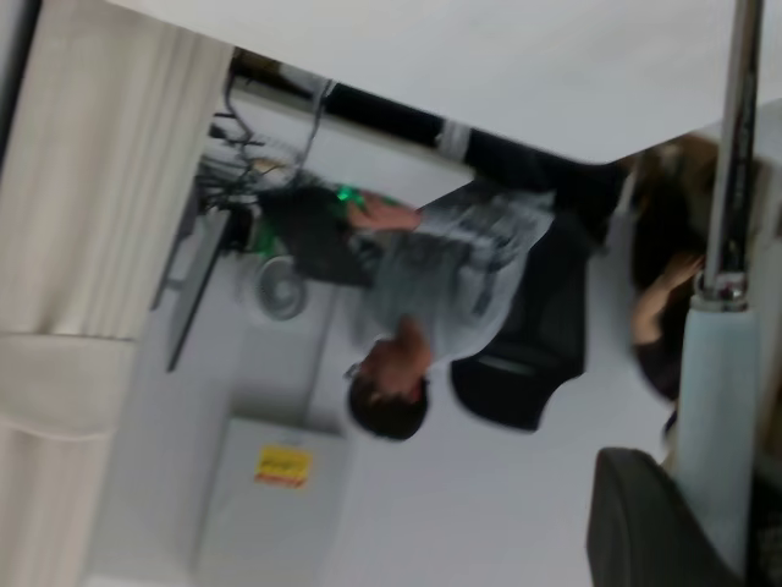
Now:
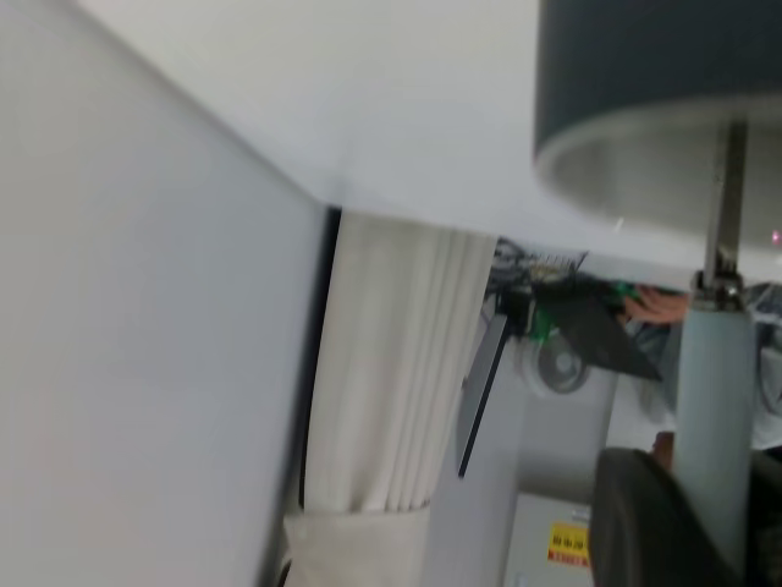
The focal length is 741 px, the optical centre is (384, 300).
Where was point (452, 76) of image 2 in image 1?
out of view
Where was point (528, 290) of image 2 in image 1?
[252, 200]
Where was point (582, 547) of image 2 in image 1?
[289, 468]
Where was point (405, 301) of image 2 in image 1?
[117, 100]
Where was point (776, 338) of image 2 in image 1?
[473, 258]
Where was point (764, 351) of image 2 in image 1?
[462, 270]
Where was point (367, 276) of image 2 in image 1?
[74, 64]
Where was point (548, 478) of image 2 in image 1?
[260, 405]
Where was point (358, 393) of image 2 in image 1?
[56, 199]
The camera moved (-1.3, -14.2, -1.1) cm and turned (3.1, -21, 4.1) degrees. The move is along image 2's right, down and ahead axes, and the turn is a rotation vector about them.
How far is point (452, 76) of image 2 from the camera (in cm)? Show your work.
Same point in image 1: out of view, so can't triangulate
Estimated depth ~ 31.2 cm
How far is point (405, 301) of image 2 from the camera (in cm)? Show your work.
Same point in image 1: (117, 100)
Lens distortion: small
Without the rotation = (117, 100) rotated by (-3.1, 21, -4.1) degrees = (390, 162)
Disparity in y = 162 - 301 = -139 px
Pixels from centre = 162 - 300 = -138 px
Depth = (focal length * move down - pixels from centre * move ahead) / disparity = (741 * (-14.2) - (-138) * (-1.1)) / (-139) = (-10522.2 - 151.8) / (-139) = -10674 / (-139) = 76.8 cm
